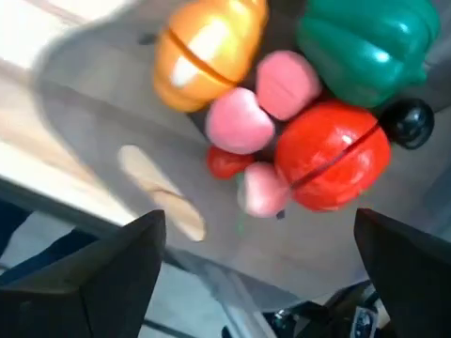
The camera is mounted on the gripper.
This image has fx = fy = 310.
depth at the red tomato @ (333, 154) ... 5.2in
the red tomato @ (333, 154) left/right from fingers ... Right: 1.3in
hand-cam up/down offset from the gripper's centerline to the red tomato @ (333, 154) ... Up: 0.6in
